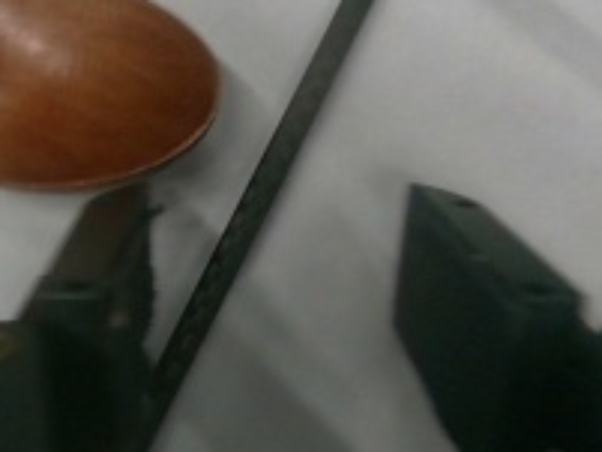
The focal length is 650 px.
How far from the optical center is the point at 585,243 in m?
0.122

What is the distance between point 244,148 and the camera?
0.120 metres

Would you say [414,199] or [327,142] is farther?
[327,142]

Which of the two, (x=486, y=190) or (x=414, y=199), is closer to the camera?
(x=414, y=199)

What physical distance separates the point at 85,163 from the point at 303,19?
0.175 feet

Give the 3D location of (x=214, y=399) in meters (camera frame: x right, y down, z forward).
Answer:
(-0.015, 0.029, 0.108)

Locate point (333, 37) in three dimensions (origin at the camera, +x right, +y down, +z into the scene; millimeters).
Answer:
(6, -37, 128)

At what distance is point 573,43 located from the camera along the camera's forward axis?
13.3 centimetres

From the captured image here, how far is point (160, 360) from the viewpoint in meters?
0.108

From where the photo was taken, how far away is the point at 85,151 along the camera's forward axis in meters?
0.104

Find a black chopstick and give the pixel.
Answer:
(312,70)

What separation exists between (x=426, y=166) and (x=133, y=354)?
6.7 cm

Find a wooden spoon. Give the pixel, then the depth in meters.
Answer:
(28, 70), 0.108 meters

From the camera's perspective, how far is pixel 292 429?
108 millimetres

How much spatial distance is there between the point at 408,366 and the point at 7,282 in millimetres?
70

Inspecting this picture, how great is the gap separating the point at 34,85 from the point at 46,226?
25 mm

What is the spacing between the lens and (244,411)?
10.8cm

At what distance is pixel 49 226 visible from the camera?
0.112 metres
